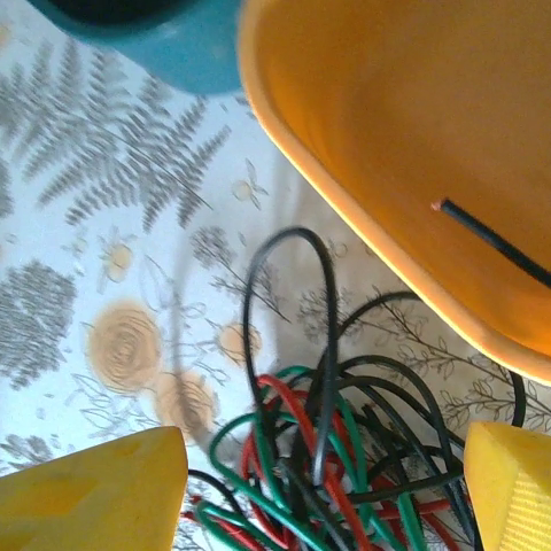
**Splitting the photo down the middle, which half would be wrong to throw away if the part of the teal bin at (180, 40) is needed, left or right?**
left

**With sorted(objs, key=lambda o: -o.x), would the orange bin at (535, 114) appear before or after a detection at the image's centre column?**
before

